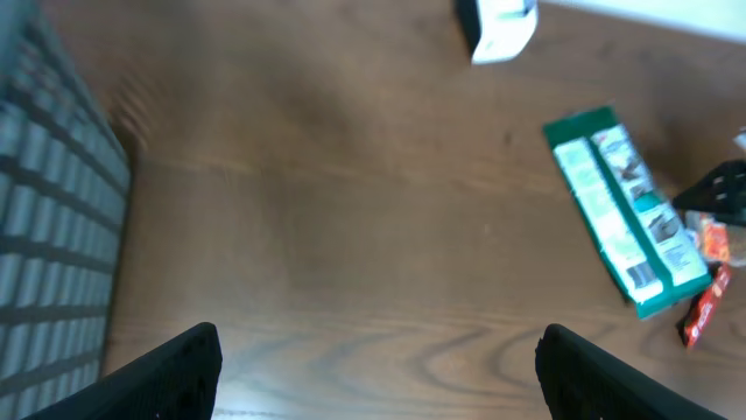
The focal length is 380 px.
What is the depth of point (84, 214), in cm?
27.1
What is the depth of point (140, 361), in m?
0.07
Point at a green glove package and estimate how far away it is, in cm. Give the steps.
Position in the image: (654, 261)
Edge pixels: (571, 117), (677, 301)
Size in pixels = sqrt((677 - 571)**2 + (301 - 117)**2) = 212 px
True size ~ 29.6 cm
Depth = focal length * true size / size in pixels = 380 * 29.6 / 212 = 53.1 cm
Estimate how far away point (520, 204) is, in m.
0.52
